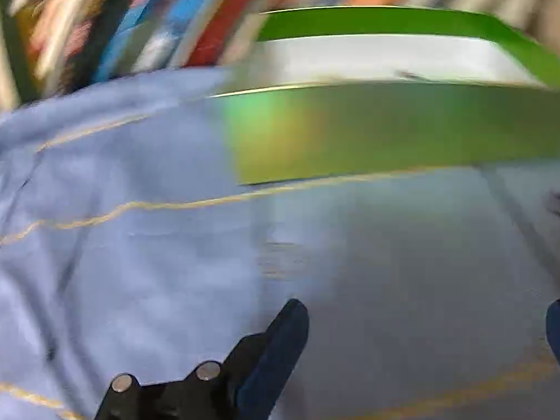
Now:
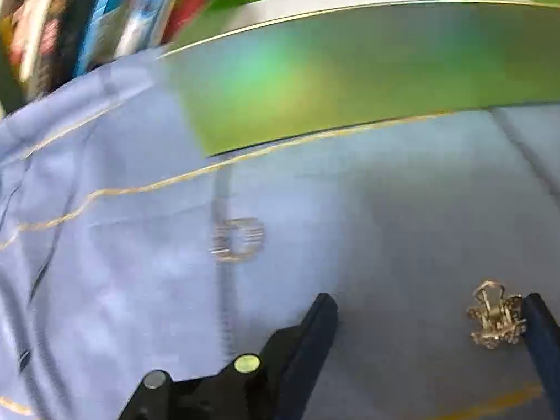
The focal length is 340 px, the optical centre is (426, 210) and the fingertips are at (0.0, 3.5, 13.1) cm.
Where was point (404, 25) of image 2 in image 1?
[414, 98]
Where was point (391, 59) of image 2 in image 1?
[406, 125]
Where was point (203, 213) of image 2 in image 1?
[247, 235]
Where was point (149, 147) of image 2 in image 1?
[184, 167]
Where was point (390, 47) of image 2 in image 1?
[407, 116]
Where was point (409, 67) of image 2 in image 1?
[415, 129]
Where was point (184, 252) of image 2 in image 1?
[227, 267]
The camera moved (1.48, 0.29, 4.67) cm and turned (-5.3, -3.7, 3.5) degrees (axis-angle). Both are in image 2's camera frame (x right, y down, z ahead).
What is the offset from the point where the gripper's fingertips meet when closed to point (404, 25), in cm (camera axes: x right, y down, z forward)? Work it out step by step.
Same point in image 1: (414, 98)
Lens distortion: too large to triangulate
Depth ≈ 14.9 cm
Right of the camera ≈ -1.1 cm
Down from the camera ≈ -9.1 cm
From the fingertips = (right, down, depth) − fingertips = (-1.1, -9.1, 14.9) − (0.0, 3.5, 13.1) = (-1.1, -12.6, 1.8) cm
Would the fingertips close on that exact spot? no
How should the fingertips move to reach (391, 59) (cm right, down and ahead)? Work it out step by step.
Same point in image 1: (406, 125)
Lens distortion: too large to triangulate
Depth ≈ 16.3 cm
Right of the camera ≈ -1.8 cm
Down from the camera ≈ -7.8 cm
From the fingertips = (right, down, depth) − fingertips = (-1.8, -7.8, 16.3) − (0.0, 3.5, 13.1) = (-1.8, -11.3, 3.2) cm
Would the fingertips close on that exact spot? no
